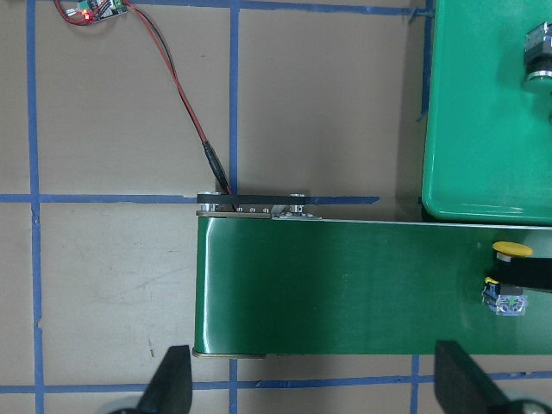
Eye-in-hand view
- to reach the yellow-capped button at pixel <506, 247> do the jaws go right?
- yes
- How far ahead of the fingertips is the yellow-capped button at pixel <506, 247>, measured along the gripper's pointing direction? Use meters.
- approximately 0.291 meters
